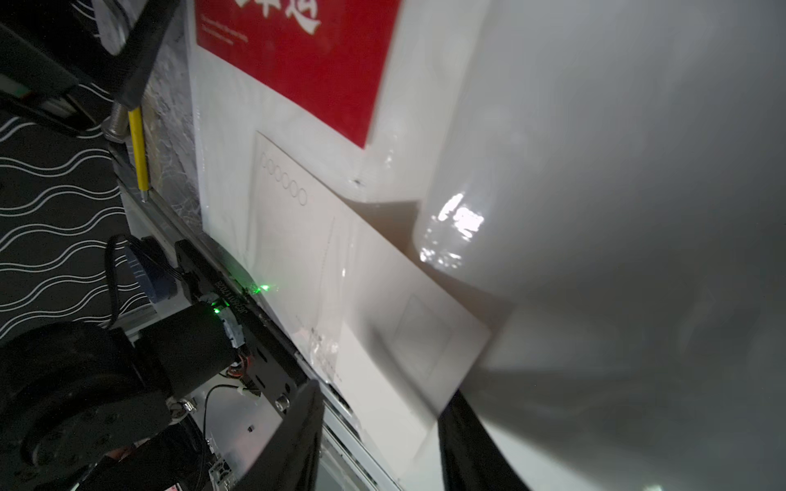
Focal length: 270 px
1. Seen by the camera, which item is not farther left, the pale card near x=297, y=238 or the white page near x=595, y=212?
the white page
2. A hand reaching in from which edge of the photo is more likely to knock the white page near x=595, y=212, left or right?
right
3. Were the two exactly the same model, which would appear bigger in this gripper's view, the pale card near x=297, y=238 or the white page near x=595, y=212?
the white page
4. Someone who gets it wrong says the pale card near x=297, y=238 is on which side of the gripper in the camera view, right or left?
right
